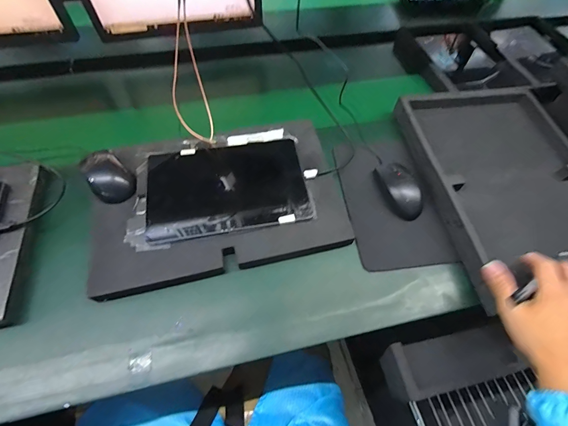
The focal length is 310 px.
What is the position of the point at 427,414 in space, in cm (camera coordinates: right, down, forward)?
(26.4, 37.1, 56.3)

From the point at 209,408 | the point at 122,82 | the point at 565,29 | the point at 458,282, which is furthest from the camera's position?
the point at 565,29

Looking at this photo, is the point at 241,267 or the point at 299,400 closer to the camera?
the point at 241,267

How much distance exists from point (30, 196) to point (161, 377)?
349 millimetres

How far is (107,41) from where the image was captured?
2.226 ft

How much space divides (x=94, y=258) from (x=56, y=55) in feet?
1.75

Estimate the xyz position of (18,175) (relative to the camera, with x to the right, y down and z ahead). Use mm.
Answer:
(-426, -61, 506)

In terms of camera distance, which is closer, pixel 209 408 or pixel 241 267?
pixel 241 267

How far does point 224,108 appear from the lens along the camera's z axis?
0.66m

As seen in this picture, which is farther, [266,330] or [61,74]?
[61,74]

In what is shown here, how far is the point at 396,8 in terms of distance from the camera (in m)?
0.96

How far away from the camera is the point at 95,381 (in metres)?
0.40

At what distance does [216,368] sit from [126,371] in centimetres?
11.3

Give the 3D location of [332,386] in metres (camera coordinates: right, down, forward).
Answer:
(0.098, 0.344, 0.614)

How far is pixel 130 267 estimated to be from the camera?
1.449 feet

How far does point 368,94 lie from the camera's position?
66.4cm

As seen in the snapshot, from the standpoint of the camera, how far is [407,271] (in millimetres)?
471

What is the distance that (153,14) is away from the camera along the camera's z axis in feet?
2.18

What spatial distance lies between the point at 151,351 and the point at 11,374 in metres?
0.16

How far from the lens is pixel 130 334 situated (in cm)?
42.6

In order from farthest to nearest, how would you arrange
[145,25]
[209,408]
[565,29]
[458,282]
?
1. [565,29]
2. [145,25]
3. [209,408]
4. [458,282]

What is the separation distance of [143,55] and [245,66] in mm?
240

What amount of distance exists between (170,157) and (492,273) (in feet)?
1.68
